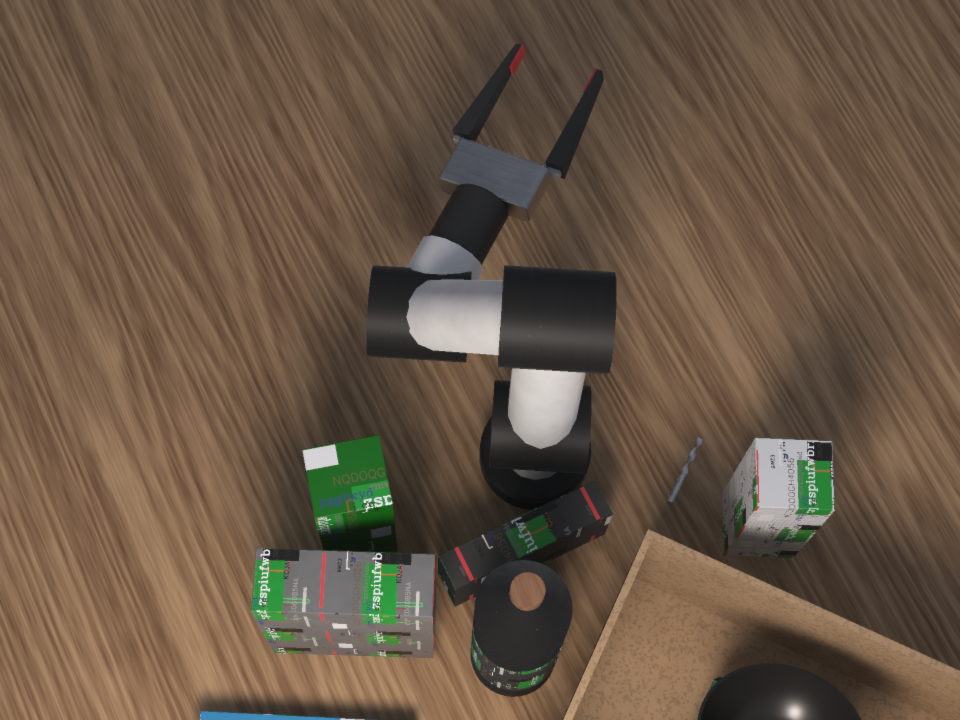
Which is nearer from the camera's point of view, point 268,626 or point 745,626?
point 268,626

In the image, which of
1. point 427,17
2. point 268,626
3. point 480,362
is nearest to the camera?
point 268,626

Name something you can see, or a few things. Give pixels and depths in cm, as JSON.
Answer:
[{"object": "bottle", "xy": [519, 627], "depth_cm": 144.8}]

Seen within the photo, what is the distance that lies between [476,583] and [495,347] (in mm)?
292

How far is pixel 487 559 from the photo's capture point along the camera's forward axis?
5.422 ft

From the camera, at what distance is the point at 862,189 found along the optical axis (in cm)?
189.8

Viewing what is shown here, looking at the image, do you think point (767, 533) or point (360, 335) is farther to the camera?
point (360, 335)

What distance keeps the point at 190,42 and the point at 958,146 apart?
89.9 cm

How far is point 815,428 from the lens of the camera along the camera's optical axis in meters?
1.799

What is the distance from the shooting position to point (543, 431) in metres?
1.599

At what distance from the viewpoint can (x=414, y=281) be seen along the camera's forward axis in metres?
1.599

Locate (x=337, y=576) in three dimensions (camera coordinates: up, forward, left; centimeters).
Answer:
(-19.7, 151.3, 13.0)

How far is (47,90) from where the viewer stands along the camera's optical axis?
6.295 feet

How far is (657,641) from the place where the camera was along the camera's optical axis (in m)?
1.713

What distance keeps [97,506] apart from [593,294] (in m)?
0.637

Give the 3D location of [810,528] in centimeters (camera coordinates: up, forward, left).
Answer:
(-16.5, 163.1, -32.4)

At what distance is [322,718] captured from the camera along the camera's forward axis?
165.1 centimetres

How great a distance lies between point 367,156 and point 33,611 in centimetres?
62.1
